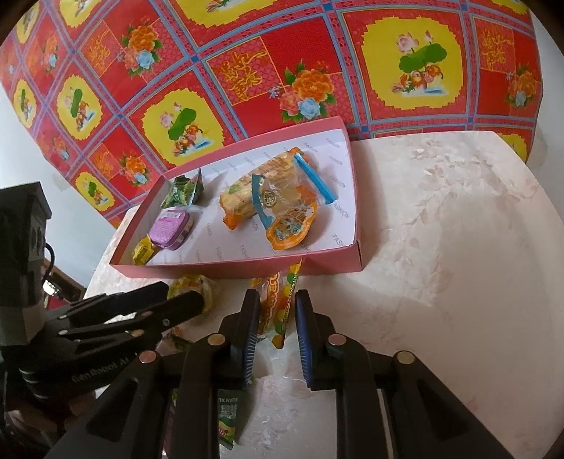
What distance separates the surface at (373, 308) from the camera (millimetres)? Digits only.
123
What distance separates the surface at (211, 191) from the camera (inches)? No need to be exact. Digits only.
11
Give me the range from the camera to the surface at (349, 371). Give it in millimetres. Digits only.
59
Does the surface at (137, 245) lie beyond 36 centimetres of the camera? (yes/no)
No.
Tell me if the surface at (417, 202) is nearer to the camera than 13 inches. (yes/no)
Yes.
